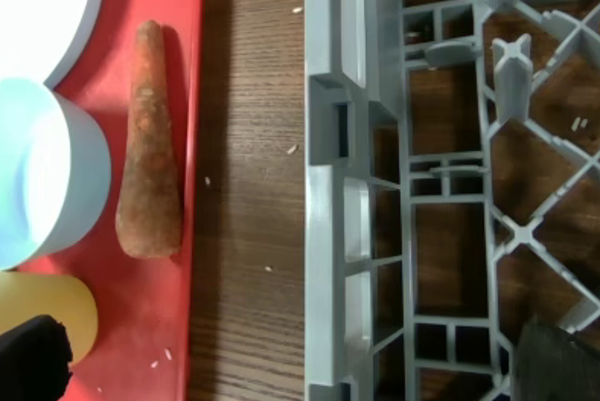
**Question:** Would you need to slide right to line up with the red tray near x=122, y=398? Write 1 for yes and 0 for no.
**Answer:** 0

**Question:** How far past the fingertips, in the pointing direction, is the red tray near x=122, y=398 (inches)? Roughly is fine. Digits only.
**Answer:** 5

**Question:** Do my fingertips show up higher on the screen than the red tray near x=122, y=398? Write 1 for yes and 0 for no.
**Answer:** 1

